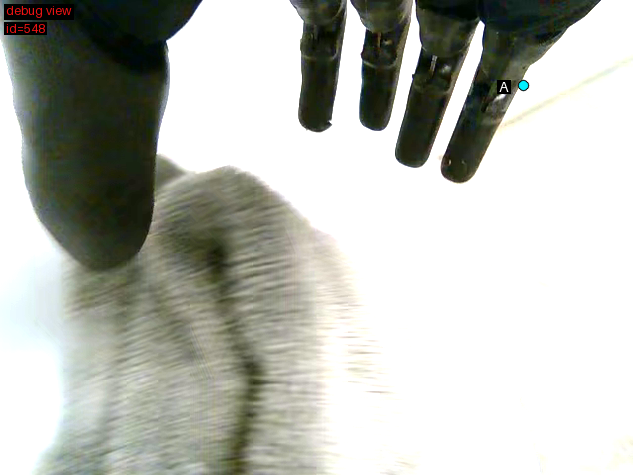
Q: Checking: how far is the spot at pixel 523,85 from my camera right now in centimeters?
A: 73.2 cm
